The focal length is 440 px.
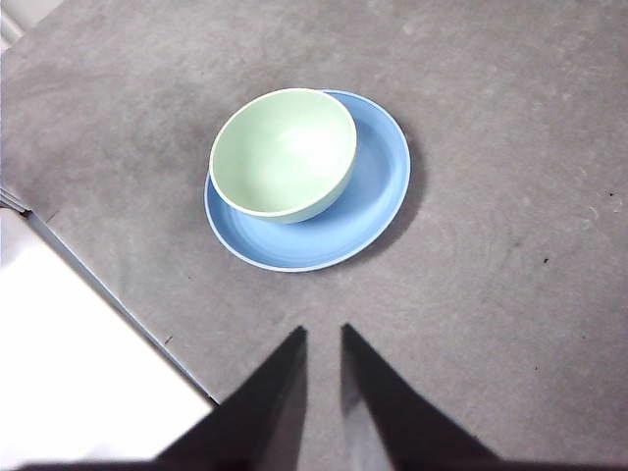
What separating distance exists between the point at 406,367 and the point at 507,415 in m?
0.076

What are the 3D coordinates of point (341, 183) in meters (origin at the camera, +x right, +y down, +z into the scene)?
(0.017, -0.044, 0.375)

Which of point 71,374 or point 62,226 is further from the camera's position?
point 62,226

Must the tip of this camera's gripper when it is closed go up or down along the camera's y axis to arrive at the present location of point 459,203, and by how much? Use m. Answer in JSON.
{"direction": "up", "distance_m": 0.057}

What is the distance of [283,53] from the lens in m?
0.532

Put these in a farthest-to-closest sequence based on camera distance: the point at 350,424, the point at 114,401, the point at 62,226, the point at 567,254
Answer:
the point at 62,226
the point at 114,401
the point at 567,254
the point at 350,424

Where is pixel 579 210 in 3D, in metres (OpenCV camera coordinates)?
(0.214, -0.020, 0.369)

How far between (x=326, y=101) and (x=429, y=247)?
0.164 m

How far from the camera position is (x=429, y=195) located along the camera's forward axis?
1.326 ft

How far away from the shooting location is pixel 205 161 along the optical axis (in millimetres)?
487

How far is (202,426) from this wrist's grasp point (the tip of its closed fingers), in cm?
5.3

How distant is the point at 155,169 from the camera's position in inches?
19.54

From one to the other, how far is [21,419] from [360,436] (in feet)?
1.419

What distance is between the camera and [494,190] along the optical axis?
39.2 cm

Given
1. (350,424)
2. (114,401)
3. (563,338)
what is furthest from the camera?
(114,401)

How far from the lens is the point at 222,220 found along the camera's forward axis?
424mm

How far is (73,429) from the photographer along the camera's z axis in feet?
1.259

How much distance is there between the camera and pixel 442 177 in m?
0.410

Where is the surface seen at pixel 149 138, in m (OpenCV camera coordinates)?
(-0.201, -0.112, 0.519)

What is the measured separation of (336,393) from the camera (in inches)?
13.70

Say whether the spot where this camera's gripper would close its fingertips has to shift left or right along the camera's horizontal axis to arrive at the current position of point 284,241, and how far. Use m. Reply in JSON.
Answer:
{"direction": "left", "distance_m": 0.037}

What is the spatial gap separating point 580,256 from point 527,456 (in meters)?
0.157

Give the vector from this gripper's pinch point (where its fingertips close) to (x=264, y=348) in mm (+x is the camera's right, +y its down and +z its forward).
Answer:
(-50, 68, 255)

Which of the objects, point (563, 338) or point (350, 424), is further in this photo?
point (563, 338)

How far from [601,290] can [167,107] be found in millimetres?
486

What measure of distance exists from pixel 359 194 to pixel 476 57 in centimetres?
19.9
